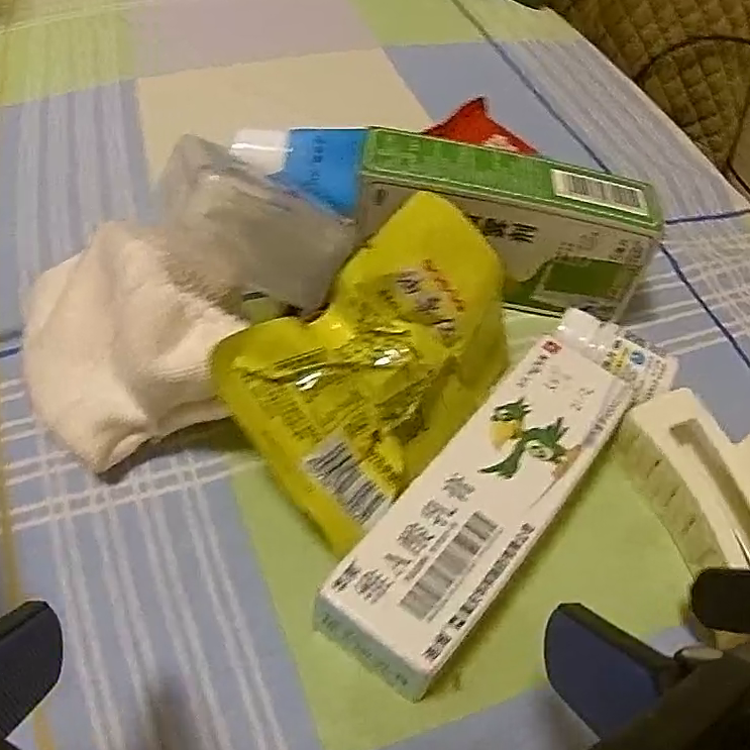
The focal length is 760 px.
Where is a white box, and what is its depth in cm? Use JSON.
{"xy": [433, 562], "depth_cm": 20.3}
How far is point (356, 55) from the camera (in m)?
0.401
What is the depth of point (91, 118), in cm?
35.6
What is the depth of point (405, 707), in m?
0.206
